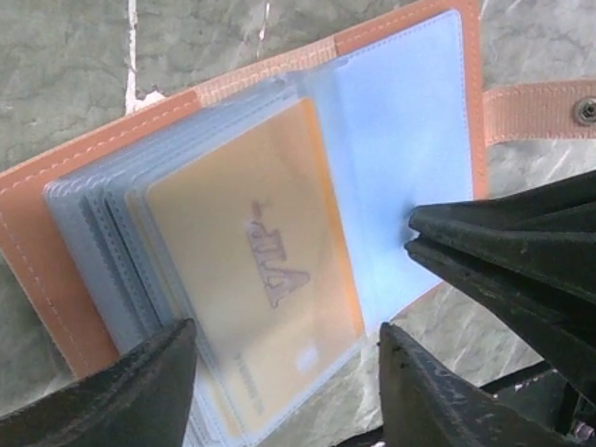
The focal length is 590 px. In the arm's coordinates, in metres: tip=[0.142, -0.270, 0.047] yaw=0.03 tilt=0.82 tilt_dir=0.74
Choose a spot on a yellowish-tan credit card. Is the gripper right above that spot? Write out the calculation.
Yellowish-tan credit card: at (259, 254)
Spot straight below the gripper: (249, 311)
Gap right in the image: about 0.003 m
Gap up in the image: about 0.015 m
Image right, in the arm's axes = (cos(yaw), sin(yaw)) = (cos(0.03), sin(0.03)) = (1.000, 0.030)
Image up, in the arm's axes = (-sin(yaw), cos(yaw)) = (-0.030, 1.000)
Move = gap right * image right + gap up * image up = 0.003 * (1.000, 0.030) + 0.015 * (-0.030, 1.000) = (0.003, 0.015) m
Target = tip + move = (0.142, -0.270) + (0.003, 0.015) = (0.145, -0.255) m
Distance to move = sqrt(0.003^2 + 0.015^2) = 0.015 m
Lined up (within 0.02 m)? 0.015 < 0.02, so yes
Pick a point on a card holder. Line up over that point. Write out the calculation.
Card holder: at (37, 254)
Spot straight below the gripper: (249, 311)
Gap right in the image: about -0.047 m
Gap up in the image: about 0.022 m
Image right, in the arm's axes = (cos(yaw), sin(yaw)) = (cos(0.03), sin(0.03)) = (1.000, 0.030)
Image up, in the arm's axes = (-sin(yaw), cos(yaw)) = (-0.030, 1.000)
Move = gap right * image right + gap up * image up = -0.047 * (1.000, 0.030) + 0.022 * (-0.030, 1.000) = (-0.048, 0.021) m
Target = tip + move = (0.142, -0.270) + (-0.048, 0.021) = (0.094, -0.249) m
Distance to move = sqrt((-0.048)^2 + 0.021^2) = 0.052 m
Lined up to begin with (within 0.02 m)? 0.052 >= 0.02, so no
